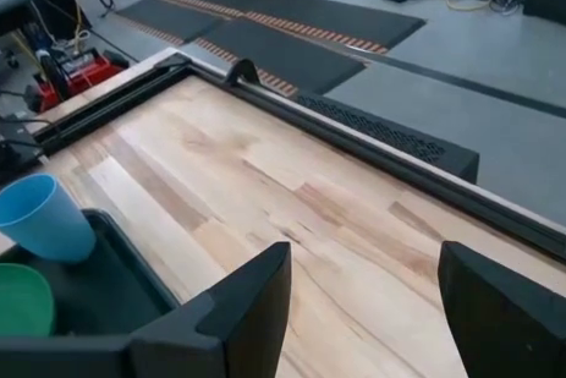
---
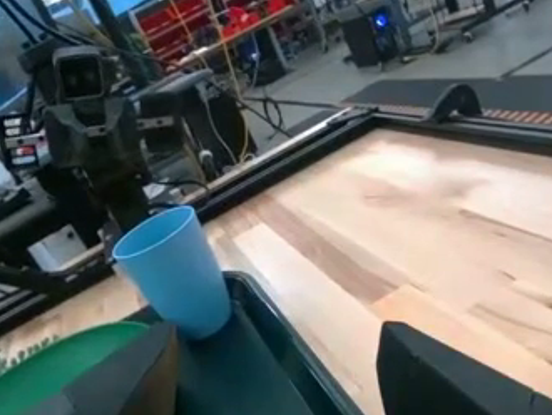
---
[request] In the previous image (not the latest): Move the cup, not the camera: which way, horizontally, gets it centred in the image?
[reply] right
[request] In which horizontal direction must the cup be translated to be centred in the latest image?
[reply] right
